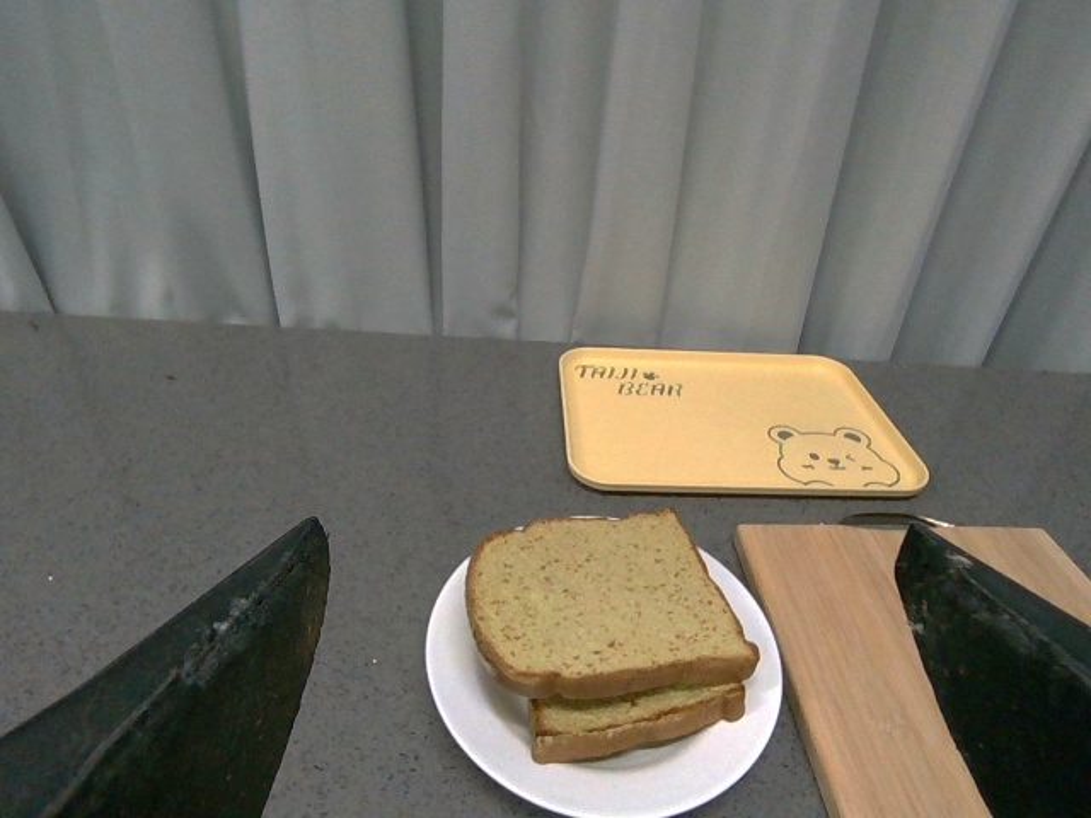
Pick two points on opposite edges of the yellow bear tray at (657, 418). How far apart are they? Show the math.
Actual size ≈ 31.3 cm
Opposite edges: (565, 418), (894, 426)
Apparent size = sqrt((894 - 565)^2 + (426 - 418)^2) = 329 px
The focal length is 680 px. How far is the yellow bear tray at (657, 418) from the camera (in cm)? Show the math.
Depth = focal length * actual size / apparent size = 680 * 31.3 / 329 = 64.7 cm
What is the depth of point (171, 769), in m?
0.065
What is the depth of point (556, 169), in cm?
65.8
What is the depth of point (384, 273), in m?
0.723
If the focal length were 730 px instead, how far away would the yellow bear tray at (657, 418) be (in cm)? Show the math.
Depth = focal length * actual size / apparent size = 730 * 31.3 / 329 = 69.4 cm
